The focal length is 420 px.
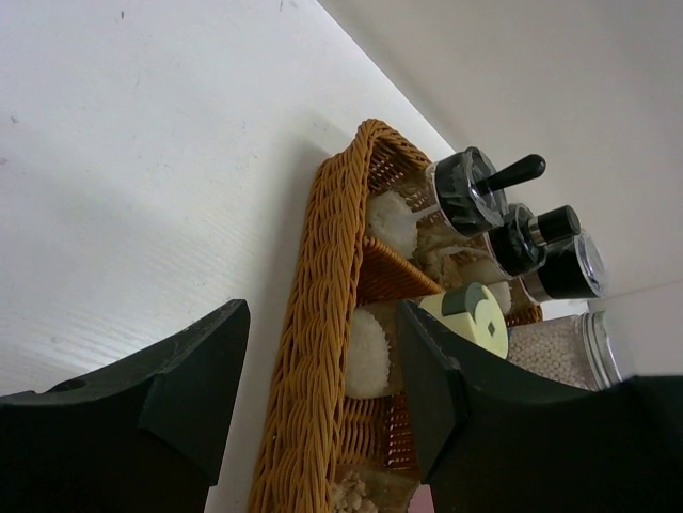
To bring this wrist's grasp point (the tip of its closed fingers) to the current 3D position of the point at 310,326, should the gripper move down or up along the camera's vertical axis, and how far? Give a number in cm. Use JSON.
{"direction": "down", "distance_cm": 2.2}

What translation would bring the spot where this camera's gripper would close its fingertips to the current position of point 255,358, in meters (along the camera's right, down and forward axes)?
(-0.043, 0.042, 0.105)

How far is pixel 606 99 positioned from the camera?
0.528m

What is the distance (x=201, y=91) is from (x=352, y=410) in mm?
248

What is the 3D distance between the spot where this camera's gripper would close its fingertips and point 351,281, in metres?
0.100

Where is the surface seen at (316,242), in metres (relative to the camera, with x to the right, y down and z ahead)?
(-0.012, -0.014, 0.294)

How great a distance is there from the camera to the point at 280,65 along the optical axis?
36.9 cm

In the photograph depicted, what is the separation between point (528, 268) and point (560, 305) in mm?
451

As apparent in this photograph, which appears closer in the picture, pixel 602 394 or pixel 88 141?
pixel 602 394

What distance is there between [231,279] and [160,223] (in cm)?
5.3

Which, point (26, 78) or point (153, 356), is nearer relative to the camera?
point (153, 356)

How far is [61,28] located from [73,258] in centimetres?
13.9

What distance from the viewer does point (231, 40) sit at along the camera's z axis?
13.13 inches

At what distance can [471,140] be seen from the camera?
2.032ft

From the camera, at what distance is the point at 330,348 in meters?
0.219

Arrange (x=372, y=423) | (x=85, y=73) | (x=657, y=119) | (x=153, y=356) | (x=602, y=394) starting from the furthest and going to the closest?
(x=657, y=119) > (x=372, y=423) > (x=85, y=73) > (x=153, y=356) > (x=602, y=394)

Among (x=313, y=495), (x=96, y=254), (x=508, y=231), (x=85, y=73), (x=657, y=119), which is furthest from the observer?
(x=657, y=119)

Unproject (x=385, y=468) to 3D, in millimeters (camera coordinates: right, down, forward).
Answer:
(36, 141, 283)

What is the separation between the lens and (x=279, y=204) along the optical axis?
1.023ft

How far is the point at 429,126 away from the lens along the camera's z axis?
561 mm

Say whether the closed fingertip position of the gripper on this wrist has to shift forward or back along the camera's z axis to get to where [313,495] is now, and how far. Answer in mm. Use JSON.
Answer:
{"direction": "forward", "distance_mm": 34}

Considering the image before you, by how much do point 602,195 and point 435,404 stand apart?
715 millimetres

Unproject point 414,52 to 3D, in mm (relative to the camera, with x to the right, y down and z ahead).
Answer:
(103, -265, 524)

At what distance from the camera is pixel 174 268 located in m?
0.236

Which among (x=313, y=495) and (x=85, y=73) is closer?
(x=313, y=495)

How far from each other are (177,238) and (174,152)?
0.195ft

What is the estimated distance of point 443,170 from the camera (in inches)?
11.53
